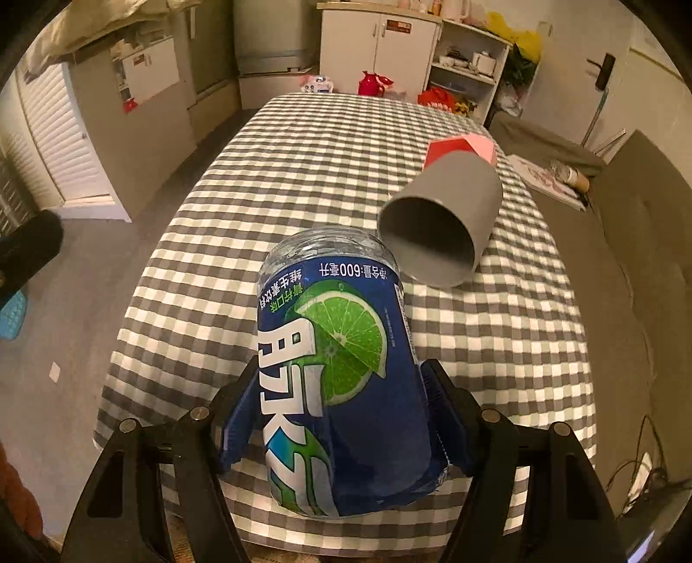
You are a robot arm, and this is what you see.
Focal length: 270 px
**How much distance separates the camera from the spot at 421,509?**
around 109 mm

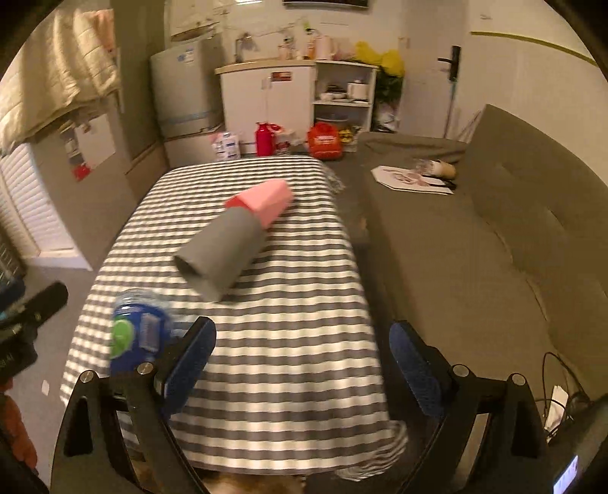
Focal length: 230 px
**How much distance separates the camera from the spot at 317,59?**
around 1333 mm

